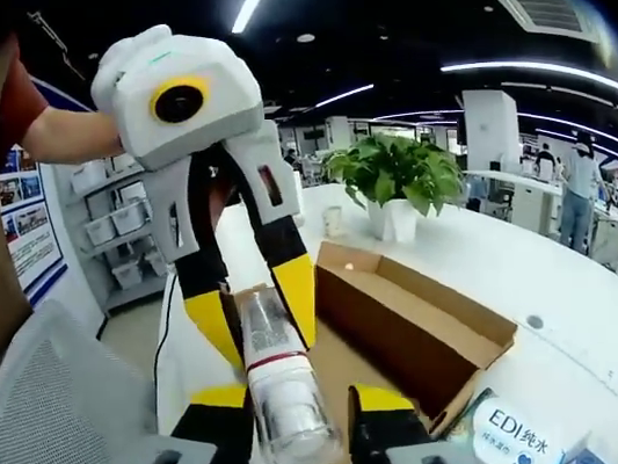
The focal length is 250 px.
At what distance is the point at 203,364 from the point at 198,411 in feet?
1.000

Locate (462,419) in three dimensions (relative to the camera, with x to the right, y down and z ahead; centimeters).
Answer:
(14.6, 16.3, 14.1)

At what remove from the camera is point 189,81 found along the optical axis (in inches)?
3.15

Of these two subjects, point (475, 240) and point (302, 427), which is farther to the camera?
point (475, 240)

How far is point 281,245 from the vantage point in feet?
0.400

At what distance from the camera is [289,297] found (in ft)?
0.383

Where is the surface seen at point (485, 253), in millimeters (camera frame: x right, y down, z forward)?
(480, 38, 541)

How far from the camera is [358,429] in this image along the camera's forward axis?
67 mm

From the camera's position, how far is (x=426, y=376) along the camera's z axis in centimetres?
21.1

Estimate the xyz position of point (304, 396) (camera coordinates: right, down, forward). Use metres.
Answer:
(-0.001, 0.057, 0.072)

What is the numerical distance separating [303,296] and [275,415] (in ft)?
0.199

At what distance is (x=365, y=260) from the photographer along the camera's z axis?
454 mm

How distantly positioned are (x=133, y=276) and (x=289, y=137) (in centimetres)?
544.9

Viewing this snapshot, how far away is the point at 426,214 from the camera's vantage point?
585 millimetres

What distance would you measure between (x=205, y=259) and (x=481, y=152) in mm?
5521

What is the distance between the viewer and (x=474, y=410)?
0.137 meters

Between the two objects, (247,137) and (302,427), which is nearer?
(302,427)

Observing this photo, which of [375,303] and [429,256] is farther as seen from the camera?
[429,256]

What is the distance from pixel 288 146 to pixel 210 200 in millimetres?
6553

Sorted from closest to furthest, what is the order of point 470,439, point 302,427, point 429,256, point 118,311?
point 302,427
point 470,439
point 429,256
point 118,311

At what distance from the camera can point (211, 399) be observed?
0.072 m

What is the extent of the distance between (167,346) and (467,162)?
224.58 inches

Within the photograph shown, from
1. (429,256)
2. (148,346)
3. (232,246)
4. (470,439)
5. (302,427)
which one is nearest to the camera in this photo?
(302,427)
